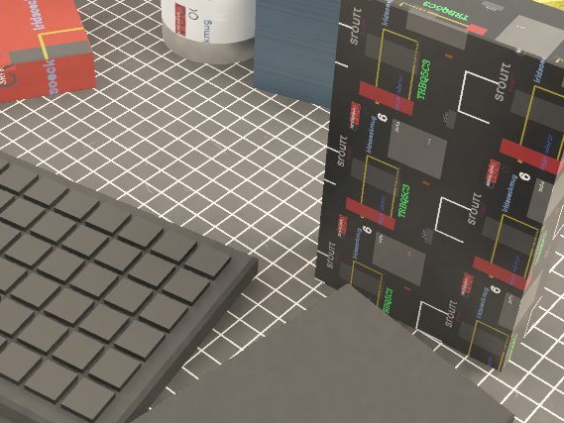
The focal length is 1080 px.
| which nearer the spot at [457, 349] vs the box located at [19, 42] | the spot at [457, 349] |
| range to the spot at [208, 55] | 25.7 inches |
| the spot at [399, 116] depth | 17.2 inches |
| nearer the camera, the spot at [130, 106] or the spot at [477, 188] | the spot at [477, 188] |
